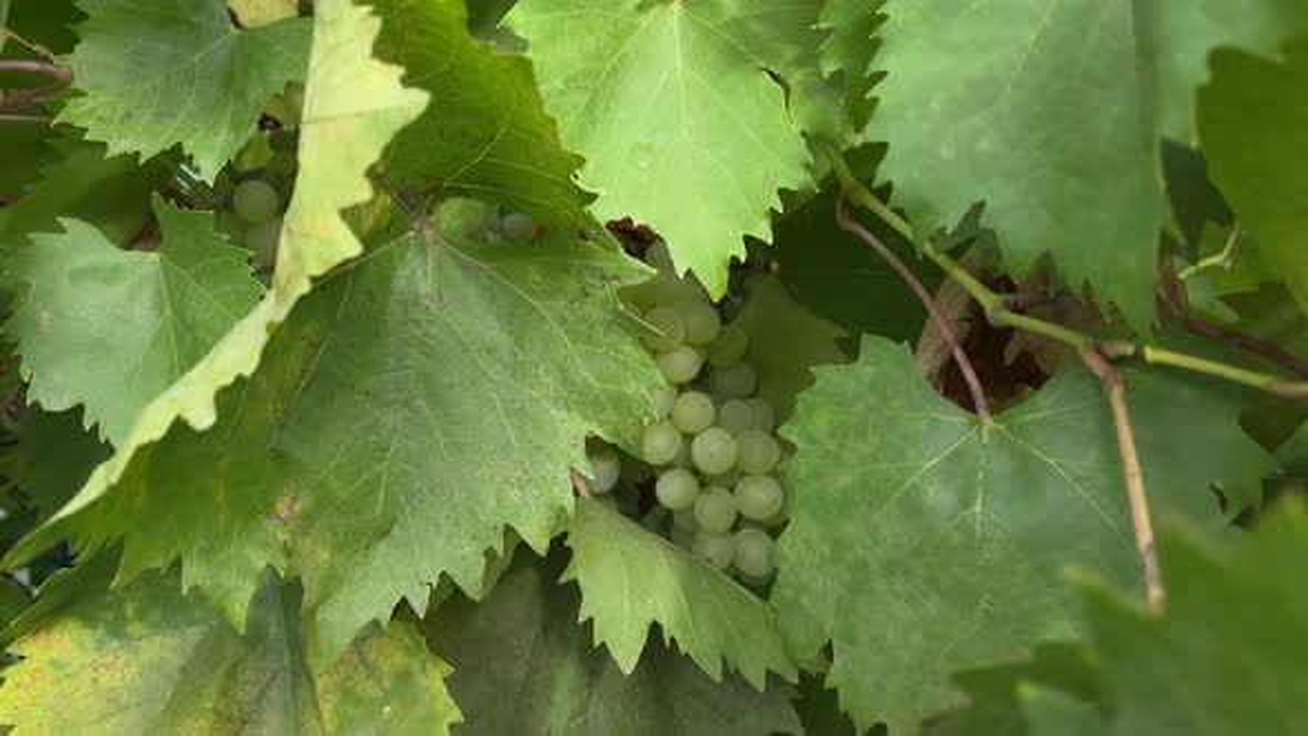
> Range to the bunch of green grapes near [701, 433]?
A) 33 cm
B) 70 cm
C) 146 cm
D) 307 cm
B
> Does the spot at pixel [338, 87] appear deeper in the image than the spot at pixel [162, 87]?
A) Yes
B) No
B
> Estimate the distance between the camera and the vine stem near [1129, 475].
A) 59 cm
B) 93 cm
A
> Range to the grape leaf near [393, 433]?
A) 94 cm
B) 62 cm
B
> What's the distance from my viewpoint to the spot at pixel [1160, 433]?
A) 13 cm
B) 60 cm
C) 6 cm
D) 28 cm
B
